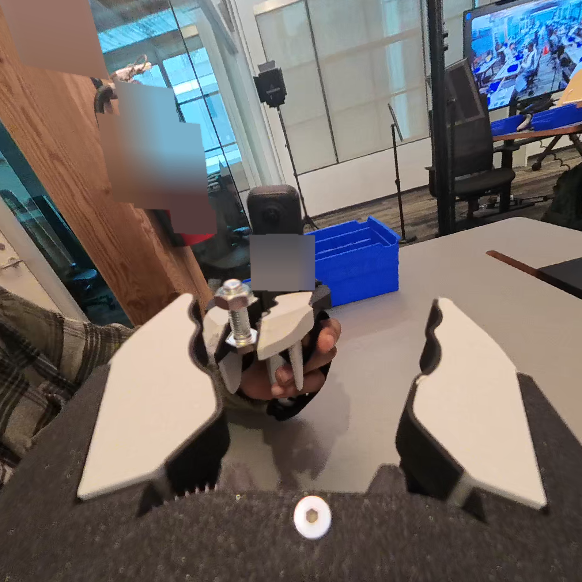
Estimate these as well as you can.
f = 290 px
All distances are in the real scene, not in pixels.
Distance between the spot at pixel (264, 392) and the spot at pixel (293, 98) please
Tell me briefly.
~5227 mm
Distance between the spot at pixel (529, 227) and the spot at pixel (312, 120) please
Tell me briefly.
~4767 mm
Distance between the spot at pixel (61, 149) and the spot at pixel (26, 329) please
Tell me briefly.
~477 mm
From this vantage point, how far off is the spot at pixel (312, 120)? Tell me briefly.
Estimated at 4711 mm.
